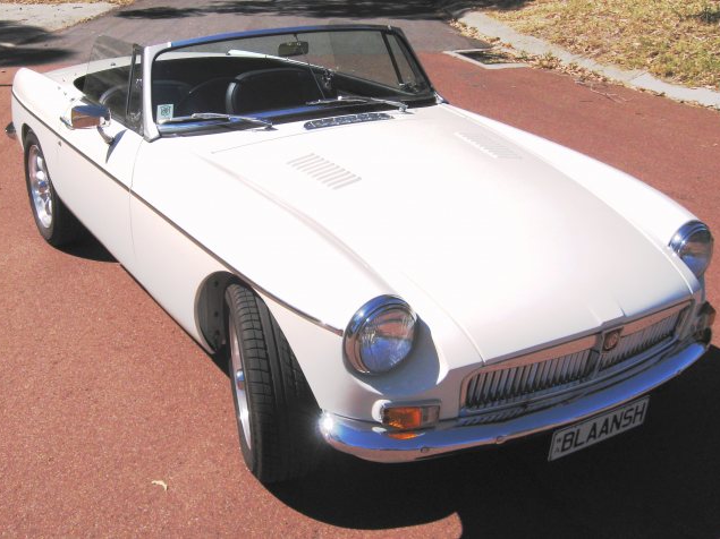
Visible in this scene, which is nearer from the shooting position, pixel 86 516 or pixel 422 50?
pixel 86 516

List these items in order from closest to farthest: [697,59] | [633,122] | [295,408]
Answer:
1. [295,408]
2. [633,122]
3. [697,59]

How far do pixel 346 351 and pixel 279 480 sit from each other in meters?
0.72

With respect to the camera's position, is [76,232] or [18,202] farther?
[18,202]

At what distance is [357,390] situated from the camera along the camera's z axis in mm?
2455

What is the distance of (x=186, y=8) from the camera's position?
17633mm

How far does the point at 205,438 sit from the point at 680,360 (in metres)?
1.89

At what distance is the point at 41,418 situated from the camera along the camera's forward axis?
10.9ft

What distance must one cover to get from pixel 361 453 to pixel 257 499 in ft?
2.01

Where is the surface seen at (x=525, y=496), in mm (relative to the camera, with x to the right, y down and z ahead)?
(616, 846, 2926)

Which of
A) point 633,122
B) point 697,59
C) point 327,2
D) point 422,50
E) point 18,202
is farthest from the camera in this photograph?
point 327,2

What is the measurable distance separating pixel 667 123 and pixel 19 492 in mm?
7253

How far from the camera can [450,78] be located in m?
10.1

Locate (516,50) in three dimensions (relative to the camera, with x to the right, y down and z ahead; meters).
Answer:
(2.43, -3.40, 12.21)

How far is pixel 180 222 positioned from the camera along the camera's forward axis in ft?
10.4

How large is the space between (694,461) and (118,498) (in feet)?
7.27

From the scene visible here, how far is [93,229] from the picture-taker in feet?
13.6

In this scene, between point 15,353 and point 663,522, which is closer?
point 663,522

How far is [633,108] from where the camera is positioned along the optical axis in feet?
28.9

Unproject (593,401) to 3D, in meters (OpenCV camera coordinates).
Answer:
(0.80, 0.46, 2.71)

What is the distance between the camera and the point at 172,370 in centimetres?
370

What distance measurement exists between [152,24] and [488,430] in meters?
14.4

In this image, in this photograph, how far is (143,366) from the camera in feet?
12.2
